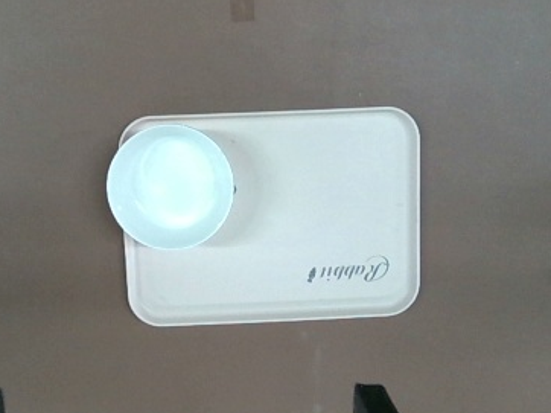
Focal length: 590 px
Input: Looking at the white bowl, how wide is it? Give it in mm. A rough figure will do. Number only.
Output: 121
Input: Estimate depth: the white bowl. Give it in mm. A rough figure will do. Number only.
Output: 588
